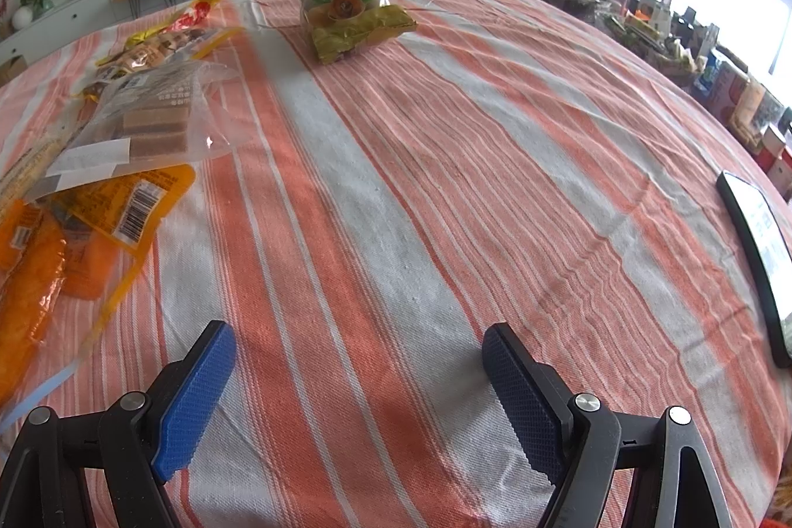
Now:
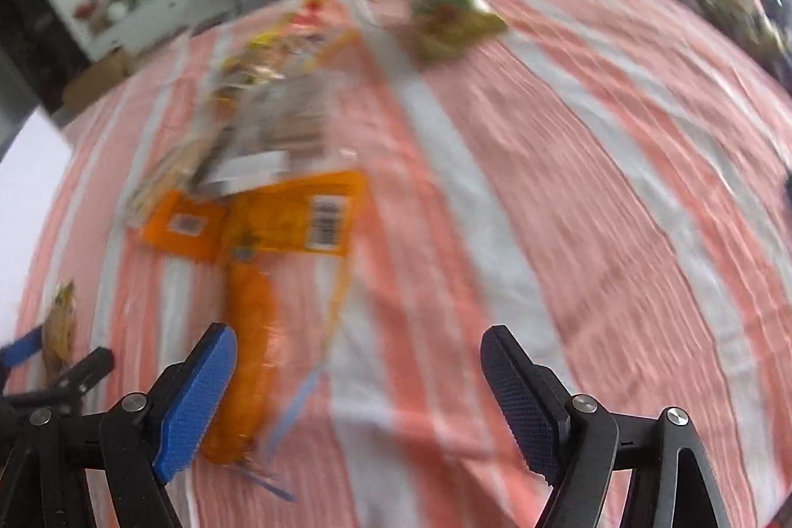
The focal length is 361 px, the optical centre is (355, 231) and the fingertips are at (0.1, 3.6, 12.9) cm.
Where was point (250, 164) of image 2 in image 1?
[89, 154]
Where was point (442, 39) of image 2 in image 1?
[337, 32]
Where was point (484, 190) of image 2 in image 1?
[382, 195]
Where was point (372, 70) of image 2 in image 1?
[254, 67]
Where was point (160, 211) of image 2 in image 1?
[5, 223]
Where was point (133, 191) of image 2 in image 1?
out of view
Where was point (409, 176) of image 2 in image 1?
[284, 179]
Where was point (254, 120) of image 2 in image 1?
[107, 108]
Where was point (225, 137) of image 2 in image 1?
[77, 133]
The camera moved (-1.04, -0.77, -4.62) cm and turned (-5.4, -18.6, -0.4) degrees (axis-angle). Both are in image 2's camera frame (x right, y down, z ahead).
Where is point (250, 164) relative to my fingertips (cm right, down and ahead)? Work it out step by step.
Same point in image 1: (89, 154)
Lens distortion: too large to triangulate
Depth by eye ~ 20.3 cm
Right of the camera ~ -6.2 cm
Down from the camera ~ -3.9 cm
Offset = (right, down, depth) - fingertips = (-6.2, -3.9, 20.3) - (0.1, 3.6, 12.9) = (-6.3, -7.5, 7.4) cm
Would closing now pinch that exact spot? no
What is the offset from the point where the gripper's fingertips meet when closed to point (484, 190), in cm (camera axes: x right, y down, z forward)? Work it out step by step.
Same point in image 1: (382, 195)
Lens distortion: small
Without the rotation = (382, 195) rotated by (5.4, 18.6, 0.4) degrees = (509, 156)
Parallax in y = 156 - 190 = -34 px
Pixels from centre = 156 - 231 = -75 px
Depth = (focal length * move down - pixels from centre * move ahead) / parallax = (361 * (-0.77) - (-75) * (-4.62)) / (-34) = (-277.97 - 346.5) / (-34) = -624.47 / (-34) = 18.4 cm
Right of the camera ~ 6.9 cm
Down from the camera ~ -2.2 cm
Offset = (right, down, depth) - fingertips = (6.9, -2.2, 18.4) - (0.1, 3.6, 12.9) = (6.8, -5.8, 5.5) cm
Would closing now pinch that exact spot? no
